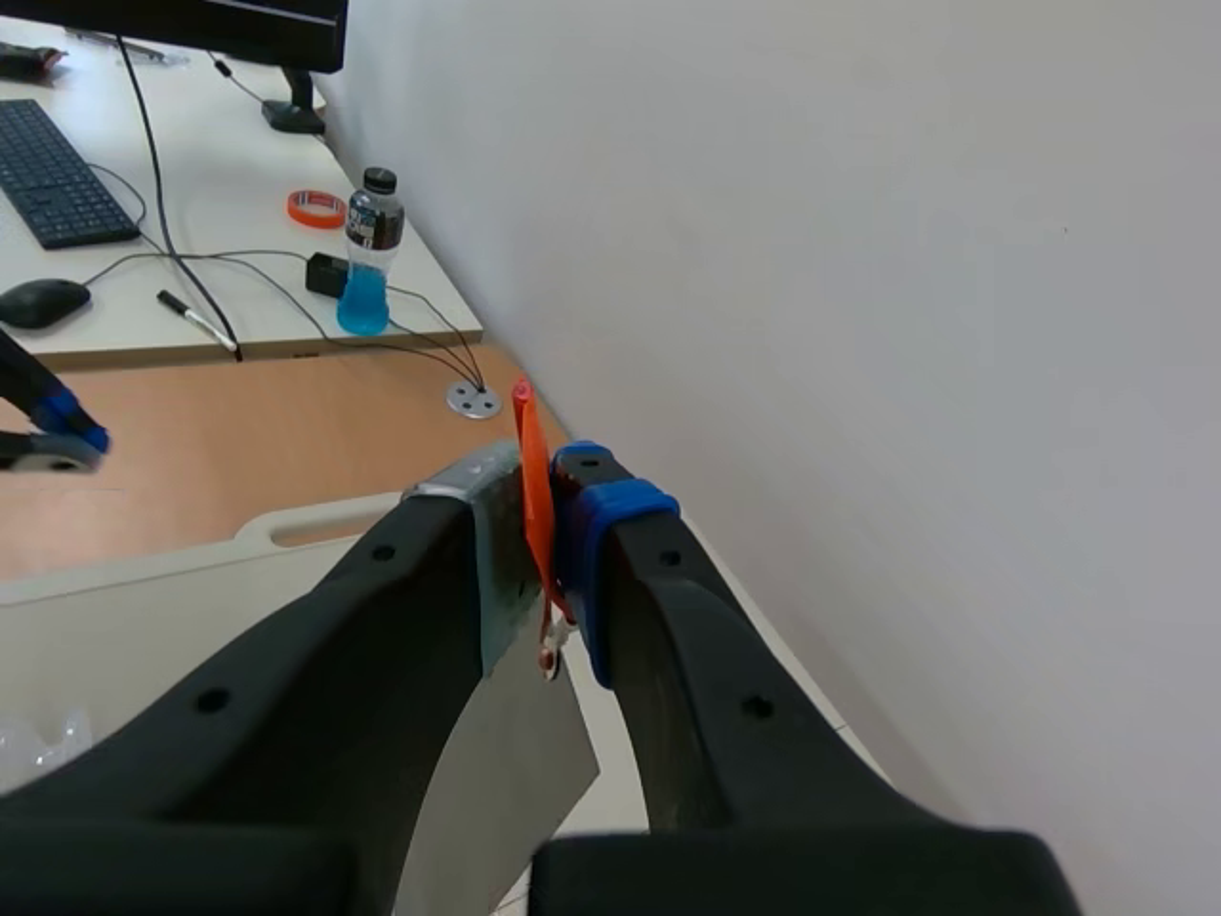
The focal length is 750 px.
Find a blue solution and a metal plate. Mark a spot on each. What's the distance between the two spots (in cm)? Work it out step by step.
Blue solution: at (363, 304), depth ≈ 99.0 cm
Metal plate: at (464, 399), depth ≈ 98.8 cm
Difference across the image ≈ 18.6 cm
Depth difference = 99.0 − 98.8 = 0.2 cm
Total distance = √(difference across the image² + depth difference²) = √(18.6² + 0.2²) = 18.6 cm
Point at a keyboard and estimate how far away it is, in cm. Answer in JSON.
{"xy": [69, 210], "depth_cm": 96.3}
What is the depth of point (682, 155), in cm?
76.4
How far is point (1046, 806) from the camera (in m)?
0.57
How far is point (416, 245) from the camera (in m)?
1.21
